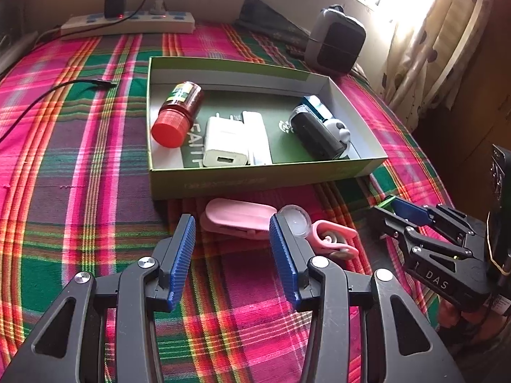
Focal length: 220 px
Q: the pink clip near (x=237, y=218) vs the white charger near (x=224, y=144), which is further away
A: The white charger.
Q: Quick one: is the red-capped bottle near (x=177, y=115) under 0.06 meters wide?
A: Yep.
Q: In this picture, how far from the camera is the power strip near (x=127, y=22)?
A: 0.297 meters.
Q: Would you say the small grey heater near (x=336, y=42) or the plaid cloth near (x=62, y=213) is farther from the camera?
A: The small grey heater.
